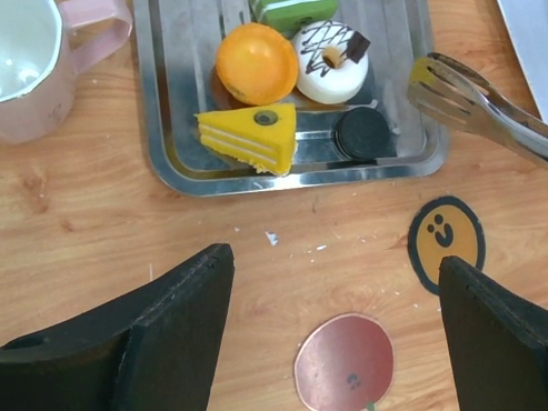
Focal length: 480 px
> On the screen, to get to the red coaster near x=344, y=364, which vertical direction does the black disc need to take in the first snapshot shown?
down
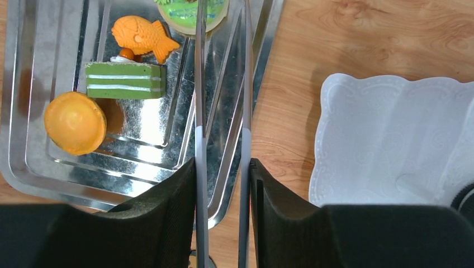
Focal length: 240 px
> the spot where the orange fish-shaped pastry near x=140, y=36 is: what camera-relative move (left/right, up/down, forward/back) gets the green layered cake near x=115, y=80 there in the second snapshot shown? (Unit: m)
right by 0.022 m, then up by 0.044 m, then forward by 0.004 m
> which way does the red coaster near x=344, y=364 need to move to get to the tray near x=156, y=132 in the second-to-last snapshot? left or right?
left
